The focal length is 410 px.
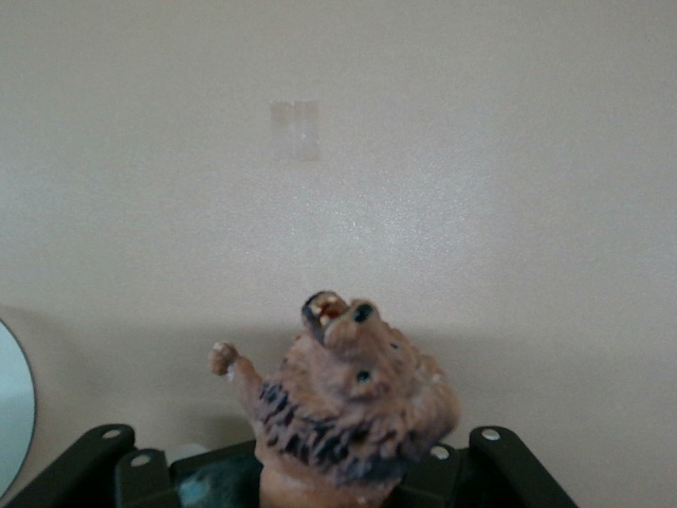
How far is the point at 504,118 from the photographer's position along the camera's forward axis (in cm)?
18.9

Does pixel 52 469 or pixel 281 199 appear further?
pixel 281 199

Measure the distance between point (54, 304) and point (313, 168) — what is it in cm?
13.7

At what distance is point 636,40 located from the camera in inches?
7.43

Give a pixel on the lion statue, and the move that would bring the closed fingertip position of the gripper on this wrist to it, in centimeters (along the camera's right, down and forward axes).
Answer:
[349, 414], offset (1.2, -3.4, -8.9)

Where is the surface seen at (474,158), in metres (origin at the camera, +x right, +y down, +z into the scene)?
(0.061, -0.046, 0.188)

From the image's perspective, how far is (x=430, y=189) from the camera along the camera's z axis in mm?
188

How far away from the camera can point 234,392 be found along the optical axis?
186mm

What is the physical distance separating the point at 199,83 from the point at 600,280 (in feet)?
0.68

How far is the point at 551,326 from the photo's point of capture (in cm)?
18.4

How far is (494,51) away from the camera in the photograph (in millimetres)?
190

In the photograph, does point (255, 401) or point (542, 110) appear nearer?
point (255, 401)

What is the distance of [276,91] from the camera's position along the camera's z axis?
0.19m

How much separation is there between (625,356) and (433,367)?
14.8 cm

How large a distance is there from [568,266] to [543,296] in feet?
0.06

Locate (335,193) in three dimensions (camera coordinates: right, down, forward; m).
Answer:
(-0.003, -0.030, 0.189)

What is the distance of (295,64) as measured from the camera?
19.2 centimetres
